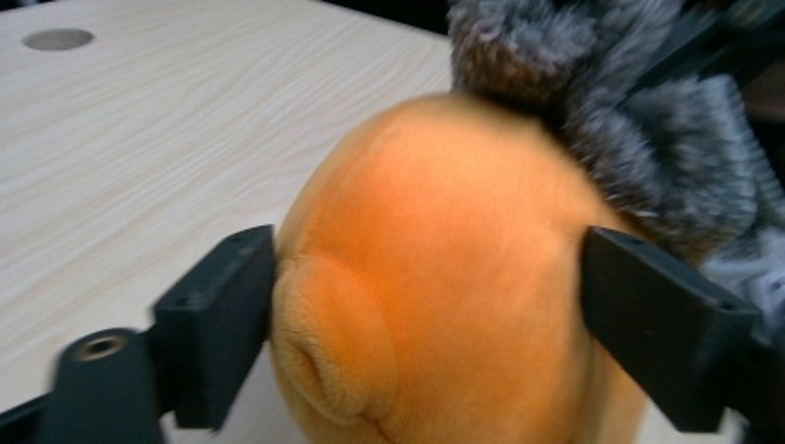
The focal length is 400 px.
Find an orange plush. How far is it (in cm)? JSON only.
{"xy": [437, 348], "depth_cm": 8.0}
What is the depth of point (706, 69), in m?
0.11
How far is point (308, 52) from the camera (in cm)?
37.9
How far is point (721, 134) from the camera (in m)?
0.10
